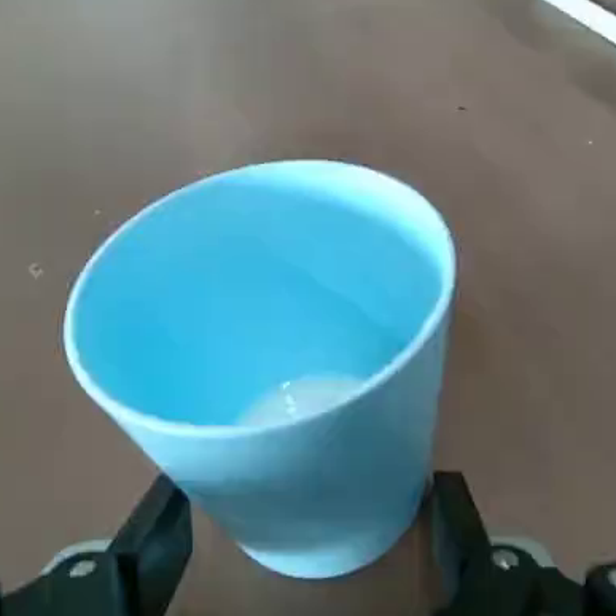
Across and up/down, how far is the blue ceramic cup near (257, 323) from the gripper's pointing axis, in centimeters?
left: 1.6 cm, then up: 4.0 cm
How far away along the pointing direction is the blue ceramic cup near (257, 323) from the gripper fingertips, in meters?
0.014 m
